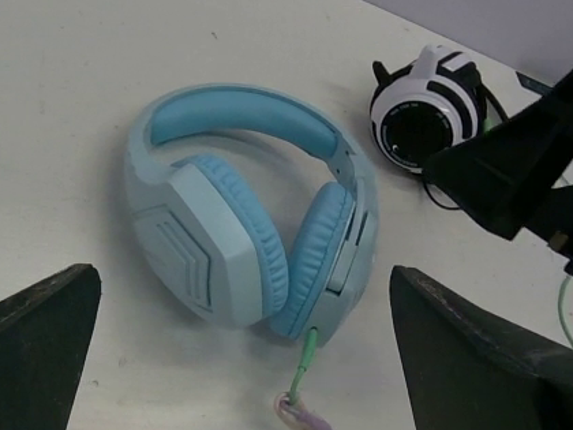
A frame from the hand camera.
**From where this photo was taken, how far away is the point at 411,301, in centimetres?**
13.0cm

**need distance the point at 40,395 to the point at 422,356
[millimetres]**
84mm

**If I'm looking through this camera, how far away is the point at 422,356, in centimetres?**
12.1cm

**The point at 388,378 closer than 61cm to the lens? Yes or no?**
Yes

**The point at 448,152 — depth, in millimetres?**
298mm

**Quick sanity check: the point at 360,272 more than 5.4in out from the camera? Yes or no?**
Yes

